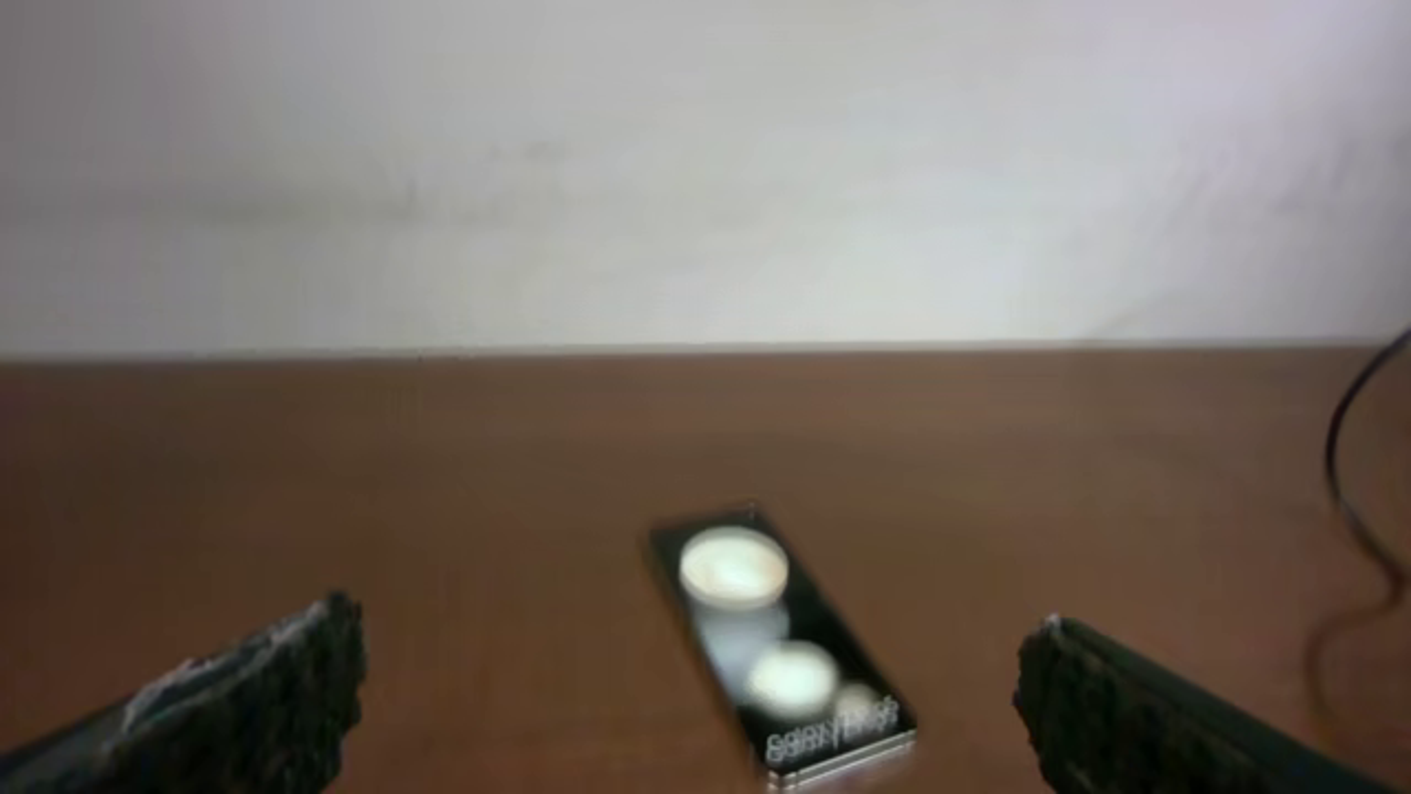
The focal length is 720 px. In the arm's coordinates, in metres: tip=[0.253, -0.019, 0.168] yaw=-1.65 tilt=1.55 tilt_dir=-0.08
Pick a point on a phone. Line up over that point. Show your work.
Phone: pixel (825, 717)
Spot straight below the gripper: below the image
Offset right in the image ~ 0.052 m
Offset up in the image ~ 0.136 m
Image right, in the arm's axes = (cos(yaw), sin(yaw)) = (cos(-1.65), sin(-1.65)) = (-0.079, -0.997)
Image up, in the arm's axes = (-sin(yaw), cos(yaw)) = (0.997, -0.079)
Move = offset right * image right + offset up * image up = 0.052 * (-0.079, -0.997) + 0.136 * (0.997, -0.079) = (0.131, -0.063) m
Target = tip + move = (0.253, -0.019) + (0.131, -0.063) = (0.384, -0.082) m
Distance to move = sqrt(0.131**2 + (-0.063)**2) = 0.145 m
Lined up before the move (within 0.02 m)? 0.145 >= 0.02, so no
